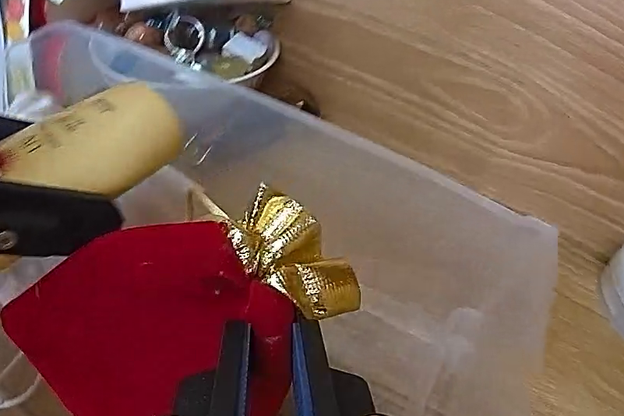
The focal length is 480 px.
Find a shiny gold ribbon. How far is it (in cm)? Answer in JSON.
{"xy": [295, 258], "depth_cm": 12.4}
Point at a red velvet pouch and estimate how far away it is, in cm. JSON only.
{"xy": [155, 324], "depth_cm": 12.3}
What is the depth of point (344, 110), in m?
0.301
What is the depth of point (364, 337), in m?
0.207
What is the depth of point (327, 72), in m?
0.292
